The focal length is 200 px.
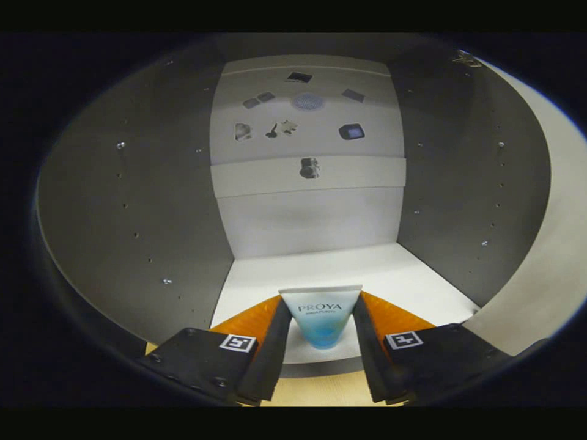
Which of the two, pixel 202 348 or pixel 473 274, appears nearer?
pixel 202 348

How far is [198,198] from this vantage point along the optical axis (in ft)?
0.982

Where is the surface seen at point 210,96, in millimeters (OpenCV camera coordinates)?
(-178, -281, 300)

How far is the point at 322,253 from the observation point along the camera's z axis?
1.376 feet

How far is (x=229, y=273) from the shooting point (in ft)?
1.221

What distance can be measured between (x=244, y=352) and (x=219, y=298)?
27.1cm

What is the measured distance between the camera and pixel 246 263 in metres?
0.407

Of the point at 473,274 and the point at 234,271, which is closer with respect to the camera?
the point at 473,274

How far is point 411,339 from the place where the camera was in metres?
0.061

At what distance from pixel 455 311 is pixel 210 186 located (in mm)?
464

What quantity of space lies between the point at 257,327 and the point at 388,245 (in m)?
0.396

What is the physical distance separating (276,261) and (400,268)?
0.806ft

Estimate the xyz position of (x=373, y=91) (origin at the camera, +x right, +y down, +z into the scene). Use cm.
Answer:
(15.4, -31.2, 31.0)

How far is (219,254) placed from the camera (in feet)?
1.171

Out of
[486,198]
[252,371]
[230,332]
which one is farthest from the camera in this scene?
[486,198]

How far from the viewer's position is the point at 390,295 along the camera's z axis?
0.253 m

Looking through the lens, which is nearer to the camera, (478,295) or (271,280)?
(478,295)

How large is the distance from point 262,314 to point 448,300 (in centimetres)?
26.4

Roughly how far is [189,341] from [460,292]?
1.102 ft

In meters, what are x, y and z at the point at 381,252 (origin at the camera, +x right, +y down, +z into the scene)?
(0.184, 0.079, 0.389)

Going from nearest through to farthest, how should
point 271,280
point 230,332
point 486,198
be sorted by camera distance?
point 230,332 < point 486,198 < point 271,280

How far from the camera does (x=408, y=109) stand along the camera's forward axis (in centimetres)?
28.5

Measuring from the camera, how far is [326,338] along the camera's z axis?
0.461 ft
